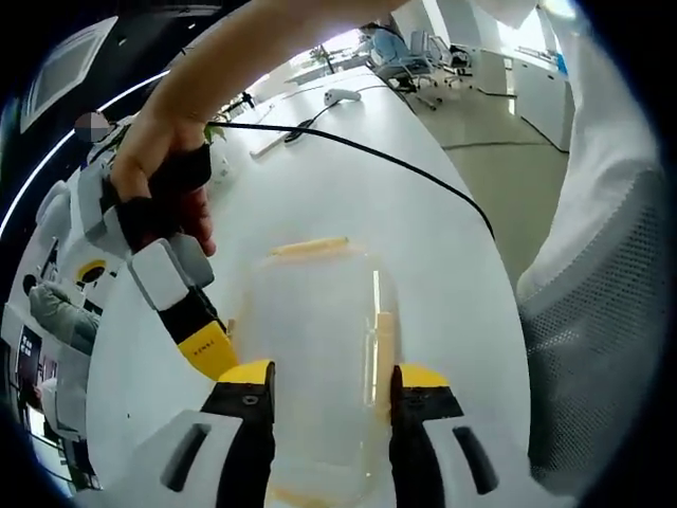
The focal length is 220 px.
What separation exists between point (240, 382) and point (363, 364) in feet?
0.37

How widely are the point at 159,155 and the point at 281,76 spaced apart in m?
3.56

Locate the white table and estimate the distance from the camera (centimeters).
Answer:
(444, 265), 20.0 centimeters

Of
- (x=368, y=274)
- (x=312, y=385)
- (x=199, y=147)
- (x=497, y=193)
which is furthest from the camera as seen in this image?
(x=497, y=193)

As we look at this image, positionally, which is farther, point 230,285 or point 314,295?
point 230,285

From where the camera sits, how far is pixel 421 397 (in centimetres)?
7.5

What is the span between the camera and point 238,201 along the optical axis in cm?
42.7

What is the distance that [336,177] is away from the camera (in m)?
0.34

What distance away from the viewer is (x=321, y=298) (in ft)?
0.75

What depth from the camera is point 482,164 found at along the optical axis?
49.83 inches

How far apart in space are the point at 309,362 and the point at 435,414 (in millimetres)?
141

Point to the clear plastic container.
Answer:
(317, 328)

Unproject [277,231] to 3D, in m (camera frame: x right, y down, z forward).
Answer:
(-0.085, -0.044, 0.319)

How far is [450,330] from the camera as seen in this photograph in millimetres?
166

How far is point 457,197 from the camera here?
238mm

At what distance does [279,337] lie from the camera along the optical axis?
21.9 centimetres

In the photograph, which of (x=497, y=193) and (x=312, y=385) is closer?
(x=312, y=385)

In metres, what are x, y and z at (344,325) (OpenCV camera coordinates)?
(0.008, 0.059, 0.202)

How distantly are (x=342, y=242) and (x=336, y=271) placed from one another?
0.125 feet

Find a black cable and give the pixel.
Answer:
[394,160]
